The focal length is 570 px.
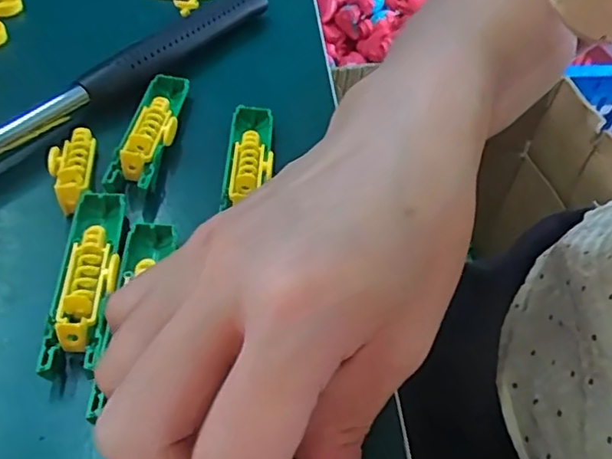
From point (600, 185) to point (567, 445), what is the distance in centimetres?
53.8

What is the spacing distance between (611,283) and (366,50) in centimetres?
82.2

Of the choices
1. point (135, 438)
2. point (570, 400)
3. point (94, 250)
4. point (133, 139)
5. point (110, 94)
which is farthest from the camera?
point (570, 400)

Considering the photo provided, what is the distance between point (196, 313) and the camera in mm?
133

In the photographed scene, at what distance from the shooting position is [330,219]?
0.434 feet

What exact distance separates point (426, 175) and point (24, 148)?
177mm

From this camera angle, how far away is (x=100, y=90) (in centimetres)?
26.1

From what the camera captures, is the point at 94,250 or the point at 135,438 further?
the point at 94,250

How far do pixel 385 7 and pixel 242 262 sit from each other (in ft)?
3.319

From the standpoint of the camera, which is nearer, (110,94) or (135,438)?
(135,438)

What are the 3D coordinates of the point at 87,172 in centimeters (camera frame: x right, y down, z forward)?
(-9.2, -2.4, 23.6)

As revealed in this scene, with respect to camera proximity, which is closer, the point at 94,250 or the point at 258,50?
the point at 94,250

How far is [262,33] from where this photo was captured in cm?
32.7

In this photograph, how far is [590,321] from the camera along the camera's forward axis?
11.77 inches

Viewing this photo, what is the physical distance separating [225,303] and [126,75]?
0.177 metres

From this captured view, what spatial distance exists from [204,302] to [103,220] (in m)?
0.115

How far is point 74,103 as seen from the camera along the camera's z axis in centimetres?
25.2

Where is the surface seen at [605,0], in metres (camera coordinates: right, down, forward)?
(0.113, -0.087, 0.216)

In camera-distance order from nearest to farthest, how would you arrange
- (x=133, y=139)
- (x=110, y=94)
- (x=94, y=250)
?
(x=94, y=250)
(x=133, y=139)
(x=110, y=94)

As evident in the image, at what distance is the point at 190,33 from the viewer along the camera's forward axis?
0.291 meters

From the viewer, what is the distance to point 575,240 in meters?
0.360

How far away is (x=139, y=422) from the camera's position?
12.4 cm

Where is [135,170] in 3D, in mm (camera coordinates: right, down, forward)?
(-72, -25, 236)
